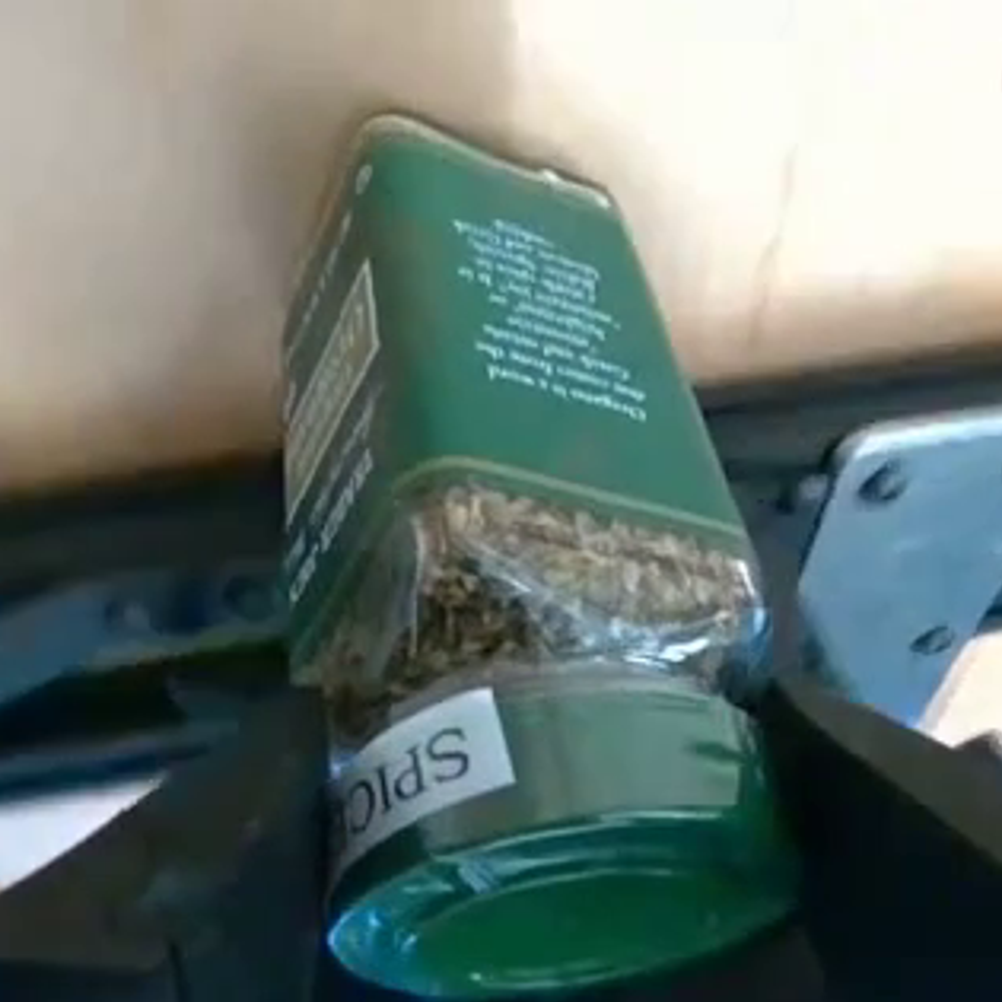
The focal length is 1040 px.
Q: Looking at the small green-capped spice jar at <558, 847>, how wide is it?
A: ~3.8 centimetres
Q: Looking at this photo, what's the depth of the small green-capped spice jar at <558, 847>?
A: ~8.2 centimetres
